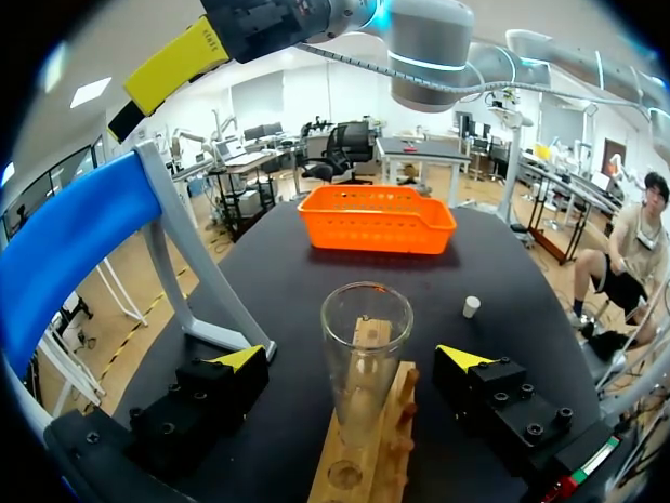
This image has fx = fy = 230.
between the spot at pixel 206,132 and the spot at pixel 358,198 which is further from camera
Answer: I'd go with the spot at pixel 206,132.
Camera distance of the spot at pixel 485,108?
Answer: Close to 355.1 centimeters.
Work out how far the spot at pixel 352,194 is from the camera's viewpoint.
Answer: I'd estimate 51.9 centimeters.
